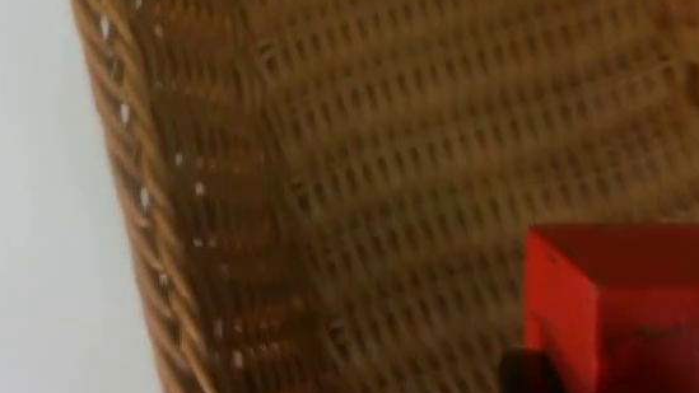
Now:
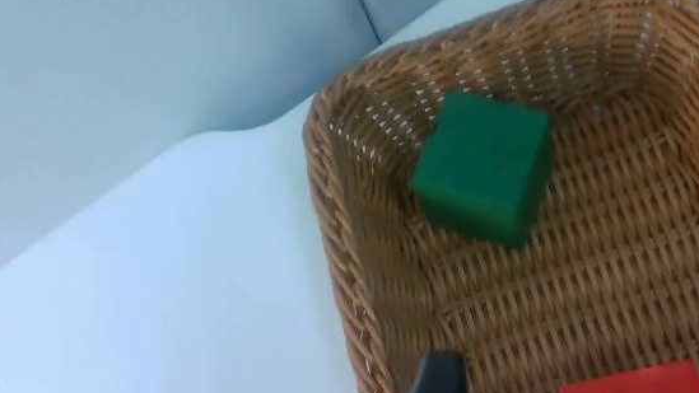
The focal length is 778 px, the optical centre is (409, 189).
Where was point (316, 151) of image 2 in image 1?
out of view
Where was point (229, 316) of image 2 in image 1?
out of view
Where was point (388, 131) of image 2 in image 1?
out of view
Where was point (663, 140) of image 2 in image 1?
out of view
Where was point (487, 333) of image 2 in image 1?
[316, 79]
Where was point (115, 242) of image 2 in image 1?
out of view
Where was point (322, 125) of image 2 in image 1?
out of view
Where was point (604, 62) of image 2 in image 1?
out of view
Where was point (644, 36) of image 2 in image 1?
out of view
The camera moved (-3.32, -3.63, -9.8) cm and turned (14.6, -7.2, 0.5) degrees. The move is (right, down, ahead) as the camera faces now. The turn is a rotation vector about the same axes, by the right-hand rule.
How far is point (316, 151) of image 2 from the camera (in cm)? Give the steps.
Same point in image 1: out of view, so can't triangulate
Estimated depth ~ 35.5 cm
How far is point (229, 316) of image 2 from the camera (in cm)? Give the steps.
Same point in image 1: out of view, so can't triangulate
Estimated depth ~ 40.3 cm
